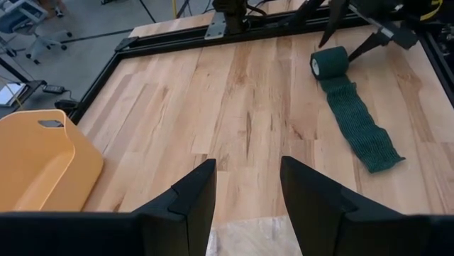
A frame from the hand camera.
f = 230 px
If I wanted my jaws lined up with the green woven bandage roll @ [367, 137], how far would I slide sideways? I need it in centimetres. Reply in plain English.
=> Should be 18.7 cm to the right.
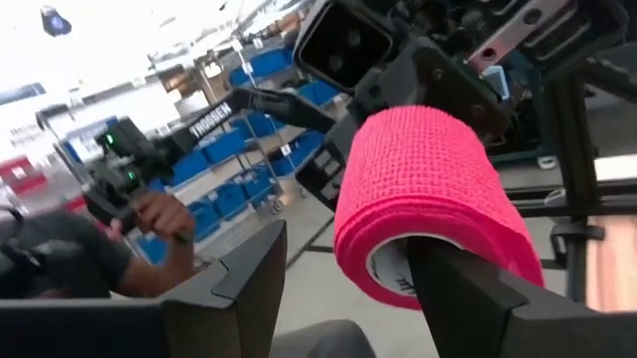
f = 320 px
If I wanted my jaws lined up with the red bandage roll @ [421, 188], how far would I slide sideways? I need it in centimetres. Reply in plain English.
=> Should be 1.4 cm to the right.
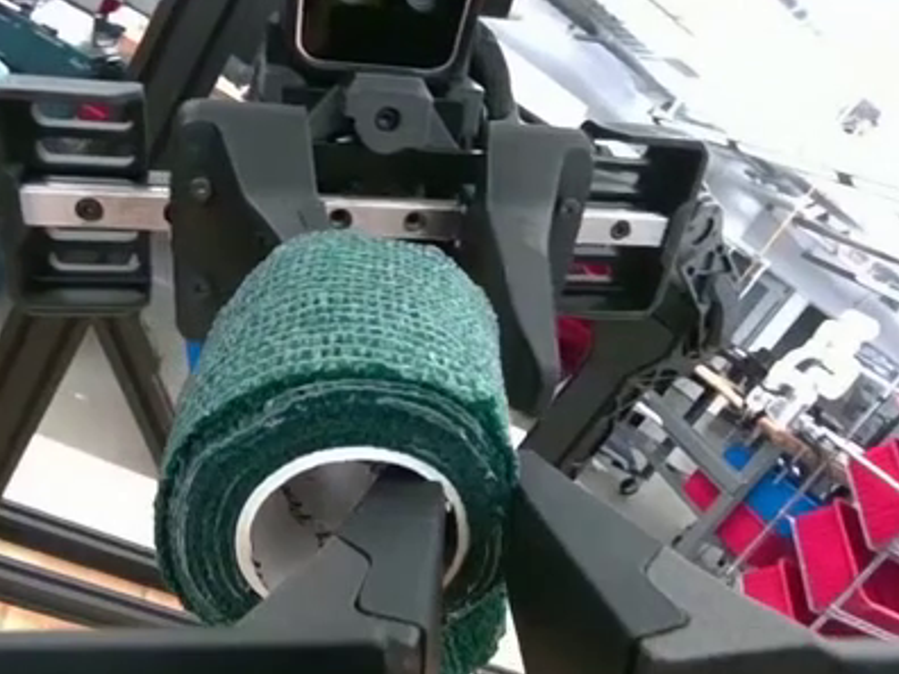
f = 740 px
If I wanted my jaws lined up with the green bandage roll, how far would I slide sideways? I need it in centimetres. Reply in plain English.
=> Should be 1.7 cm to the left.
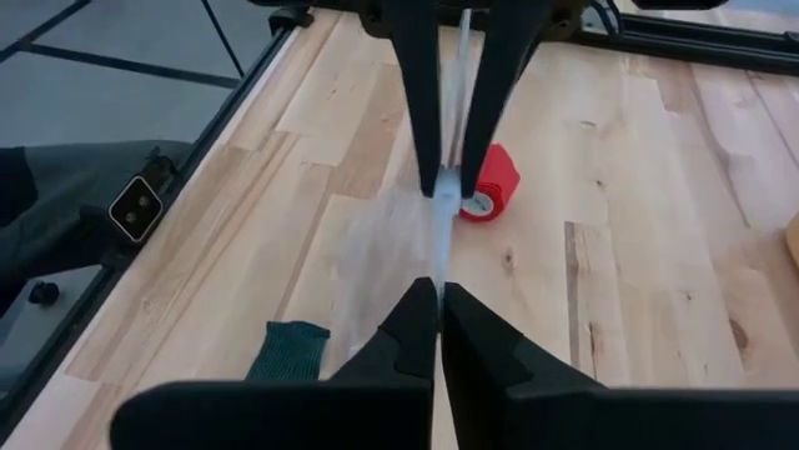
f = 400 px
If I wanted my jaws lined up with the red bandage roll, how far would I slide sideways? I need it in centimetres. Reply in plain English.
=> Should be 5.9 cm to the right.
